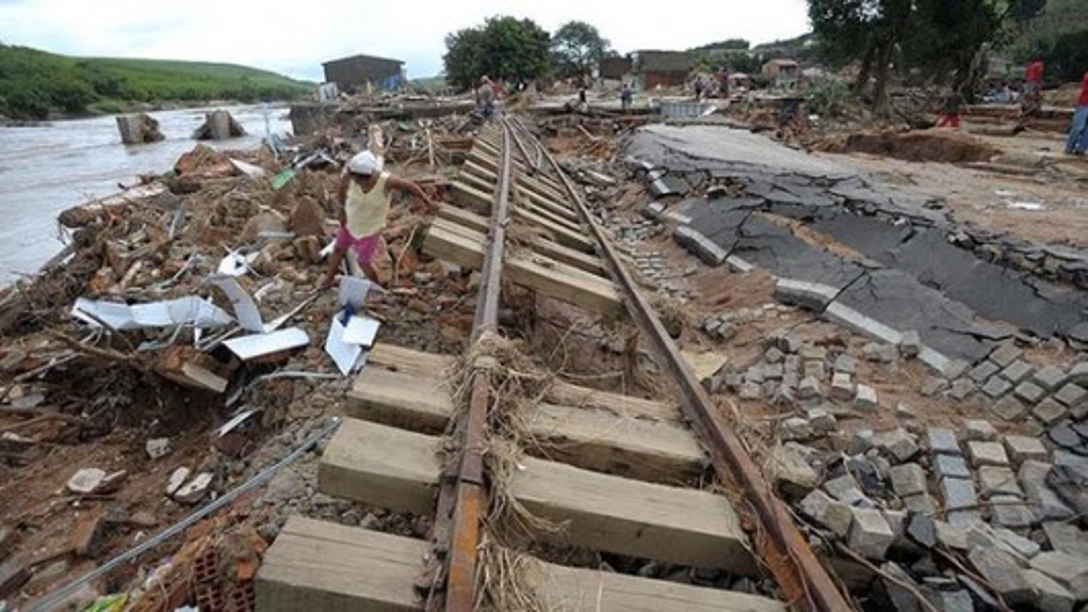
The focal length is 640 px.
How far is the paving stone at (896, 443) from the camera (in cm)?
317.6
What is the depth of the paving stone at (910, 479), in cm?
293.7
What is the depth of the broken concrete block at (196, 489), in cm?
358.9
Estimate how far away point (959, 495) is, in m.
2.846
